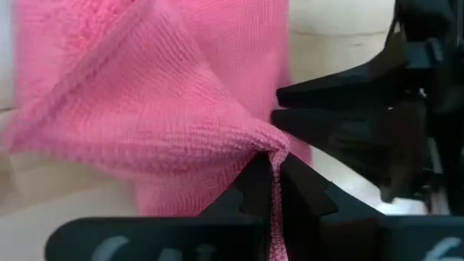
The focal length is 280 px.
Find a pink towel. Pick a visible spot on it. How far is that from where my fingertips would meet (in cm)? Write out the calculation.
Where the fingertips would meet: pixel (270, 162), depth ≈ 11.0 cm
Pink towel: pixel (152, 50), depth ≈ 10.9 cm
Ahead = object depth - fingertip depth = 10.9 - 11.0 = -0.1 cm
Right of the fingertips ≈ -4.7 cm
Down from the fingertips ≈ -4.4 cm
Distance = √(ahead² + right² + down²) = √((-0.1)² + (-4.7)² + (-4.4)²) = 6.4 cm
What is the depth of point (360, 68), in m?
0.164
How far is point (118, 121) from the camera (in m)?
0.101
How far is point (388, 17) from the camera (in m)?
0.285
